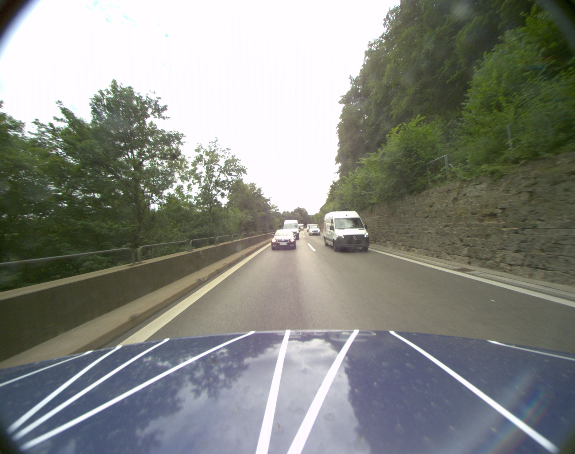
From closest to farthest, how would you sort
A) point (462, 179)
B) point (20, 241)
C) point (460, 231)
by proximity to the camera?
1. point (460, 231)
2. point (462, 179)
3. point (20, 241)

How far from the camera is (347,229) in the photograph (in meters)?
14.0

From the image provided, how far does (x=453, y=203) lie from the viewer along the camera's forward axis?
324 inches

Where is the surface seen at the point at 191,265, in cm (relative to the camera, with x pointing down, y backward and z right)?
(120, -669, -323)

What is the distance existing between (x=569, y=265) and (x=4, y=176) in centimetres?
1592

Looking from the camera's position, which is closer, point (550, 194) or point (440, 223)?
point (550, 194)

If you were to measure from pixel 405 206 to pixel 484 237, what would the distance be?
555cm

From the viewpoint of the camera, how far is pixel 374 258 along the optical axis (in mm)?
9897

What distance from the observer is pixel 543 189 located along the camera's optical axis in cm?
523

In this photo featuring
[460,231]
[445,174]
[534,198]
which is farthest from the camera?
[445,174]

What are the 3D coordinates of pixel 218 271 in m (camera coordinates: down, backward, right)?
(1.56, -7.55, -2.63)

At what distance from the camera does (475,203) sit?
23.4 ft

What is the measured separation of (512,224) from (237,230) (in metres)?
28.8

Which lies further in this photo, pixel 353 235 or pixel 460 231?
pixel 353 235

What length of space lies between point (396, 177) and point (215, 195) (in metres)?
17.1

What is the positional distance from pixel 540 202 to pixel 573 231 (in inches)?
42.0

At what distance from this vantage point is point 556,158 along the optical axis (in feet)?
17.1

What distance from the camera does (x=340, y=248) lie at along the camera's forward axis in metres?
14.7

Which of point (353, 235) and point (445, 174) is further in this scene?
point (353, 235)

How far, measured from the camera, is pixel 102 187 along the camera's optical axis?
11.0 meters

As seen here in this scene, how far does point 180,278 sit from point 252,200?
3867cm

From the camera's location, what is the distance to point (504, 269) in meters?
5.71

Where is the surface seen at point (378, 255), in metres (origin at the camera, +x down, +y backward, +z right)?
(1.40, -10.88, 4.82)
